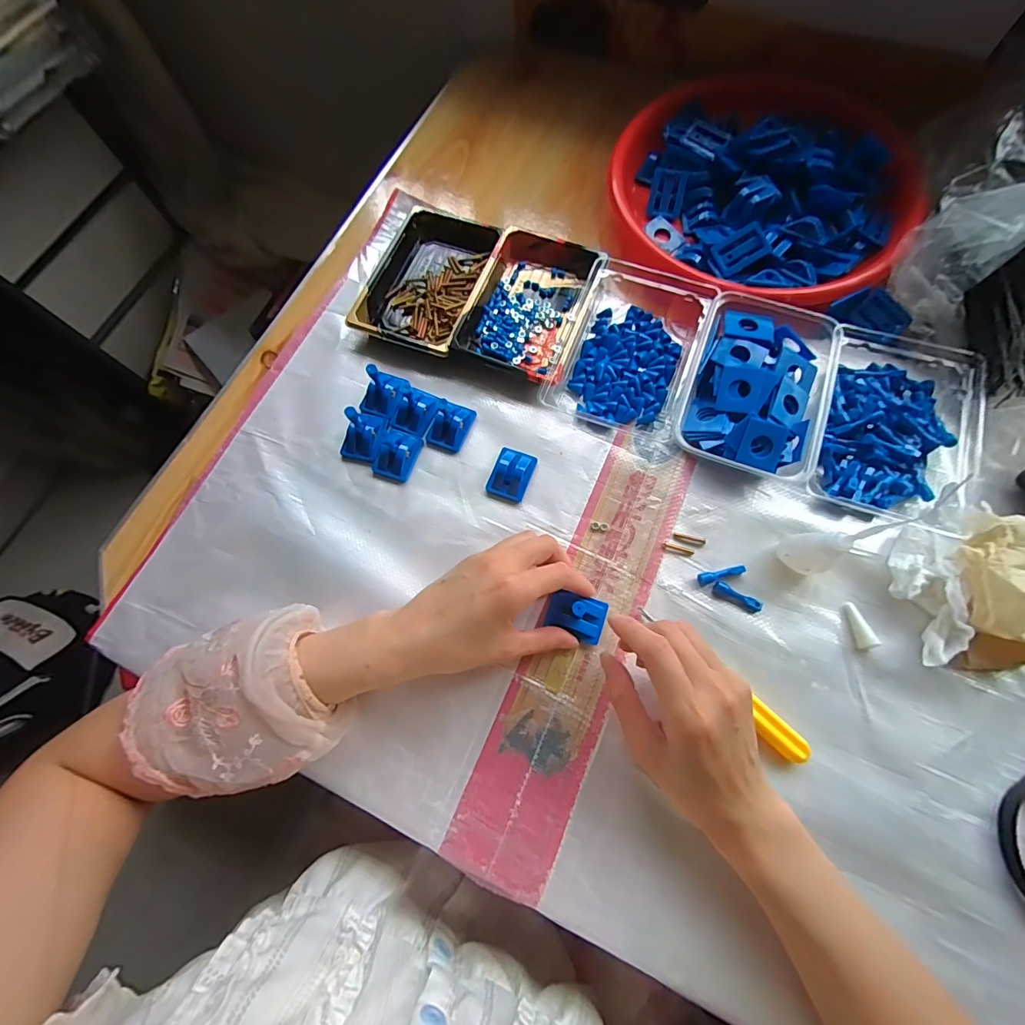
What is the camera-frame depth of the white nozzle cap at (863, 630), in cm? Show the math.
Opposite edges: (842, 605), (872, 649)
True span across the view ≈ 4.1 cm
Span in the image = √((872 - 842)² + (649 - 605)²) = 53 px
Focal length ≈ 450 px
Distance from the camera = focal length × true span / span in the image = 450 × 4.1 / 53 = 34.8 cm
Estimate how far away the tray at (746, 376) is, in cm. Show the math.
Opposite edges: (778, 306), (735, 467)
True span across the view ≈ 14.6 cm
Span in the image = √((778 - 735)² + (467 - 306)²) = 167 px
Distance from the camera = focal length × true span / span in the image = 450 × 14.6 / 167 = 39.3 cm
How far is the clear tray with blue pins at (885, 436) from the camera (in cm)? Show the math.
Opposite edges: (909, 337), (875, 523)
True span across the view ≈ 16.0 cm
Span in the image = √((909 - 875)² + (523 - 337)²) = 189 px
Distance from the camera = focal length × true span / span in the image = 450 × 16.0 / 189 = 38.1 cm
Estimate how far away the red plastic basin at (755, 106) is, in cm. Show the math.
Opposite edges: (606, 191), (926, 191)
True span across the view ≈ 32.4 cm
Span in the image = 926 - 606 = 320 px
Distance from the camera = focal length × true span / span in the image = 450 × 32.4 / 320 = 45.6 cm
